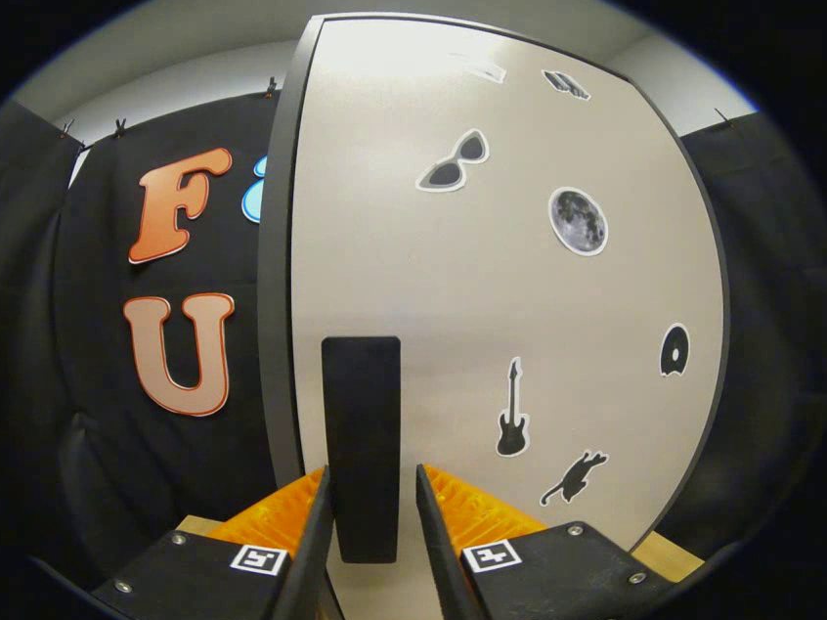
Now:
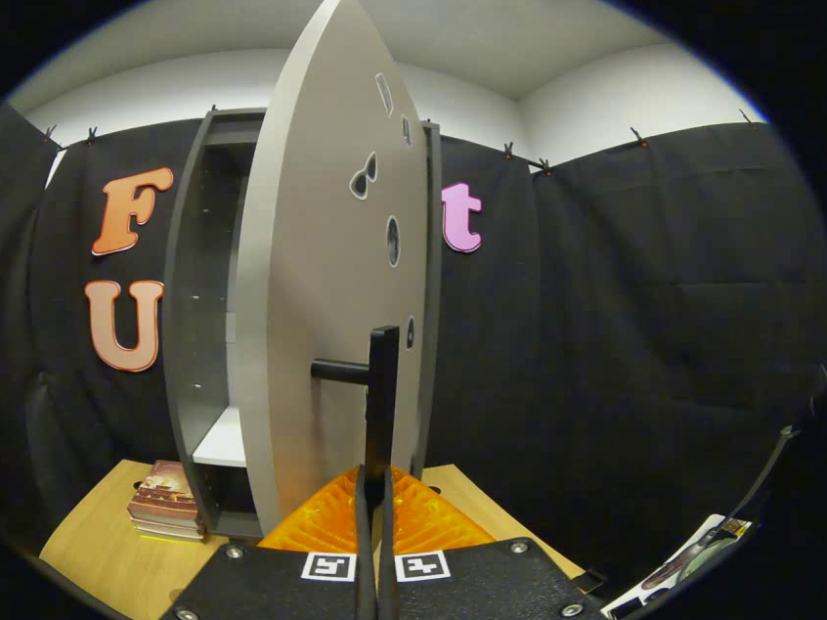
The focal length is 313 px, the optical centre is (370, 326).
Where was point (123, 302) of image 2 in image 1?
[176, 325]
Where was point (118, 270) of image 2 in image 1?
[166, 282]
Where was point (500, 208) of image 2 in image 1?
hidden
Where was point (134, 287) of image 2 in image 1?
[189, 304]
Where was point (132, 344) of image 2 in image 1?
[192, 381]
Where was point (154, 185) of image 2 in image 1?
[208, 169]
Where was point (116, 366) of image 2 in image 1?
[173, 409]
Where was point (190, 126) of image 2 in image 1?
[245, 104]
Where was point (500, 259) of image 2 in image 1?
hidden
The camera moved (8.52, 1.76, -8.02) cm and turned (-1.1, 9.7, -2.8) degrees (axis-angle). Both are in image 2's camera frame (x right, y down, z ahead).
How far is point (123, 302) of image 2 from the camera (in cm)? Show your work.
Same point in image 1: (176, 325)
Lens distortion: too large to triangulate
Depth by eye: about 31.0 cm
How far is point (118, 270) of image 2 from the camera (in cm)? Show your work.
Same point in image 1: (166, 282)
Lens distortion: too large to triangulate
Depth by eye: about 30.4 cm
